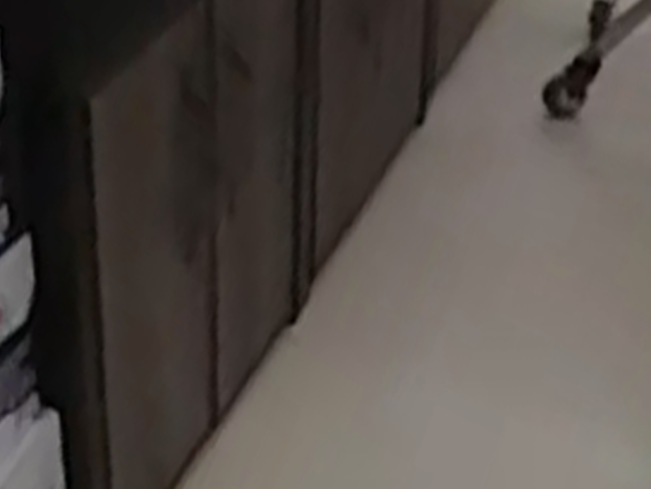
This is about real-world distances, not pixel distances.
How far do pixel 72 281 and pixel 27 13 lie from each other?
282 millimetres

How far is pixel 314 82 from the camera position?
2.065 meters

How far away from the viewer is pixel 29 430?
1.643 m

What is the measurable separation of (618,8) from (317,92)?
0.902 m

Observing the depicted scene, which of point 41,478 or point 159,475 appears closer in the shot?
point 41,478

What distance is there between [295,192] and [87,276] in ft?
1.772

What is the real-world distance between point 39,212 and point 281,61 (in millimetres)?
535

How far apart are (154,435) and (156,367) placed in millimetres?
101

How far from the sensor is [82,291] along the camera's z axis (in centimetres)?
159.6

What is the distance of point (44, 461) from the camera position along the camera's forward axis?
1651 mm

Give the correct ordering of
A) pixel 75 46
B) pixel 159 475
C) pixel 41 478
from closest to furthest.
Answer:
pixel 75 46, pixel 41 478, pixel 159 475

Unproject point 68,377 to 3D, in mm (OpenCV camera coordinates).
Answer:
(-272, 141, 1651)

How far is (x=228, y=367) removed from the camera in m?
1.862

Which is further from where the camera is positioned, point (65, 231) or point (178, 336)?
point (178, 336)

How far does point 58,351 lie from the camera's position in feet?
5.334

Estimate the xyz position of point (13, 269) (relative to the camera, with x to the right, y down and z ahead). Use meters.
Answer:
(-0.315, 0.025, 1.570)

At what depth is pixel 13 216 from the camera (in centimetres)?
153.2

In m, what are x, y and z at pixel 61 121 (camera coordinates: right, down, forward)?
(-0.244, -0.114, 1.445)

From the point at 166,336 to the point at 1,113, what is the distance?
1.451 ft

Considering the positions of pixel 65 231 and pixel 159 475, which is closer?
pixel 65 231

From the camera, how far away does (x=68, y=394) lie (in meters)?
1.662

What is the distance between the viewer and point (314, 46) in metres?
2.048

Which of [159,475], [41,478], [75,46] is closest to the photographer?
[75,46]
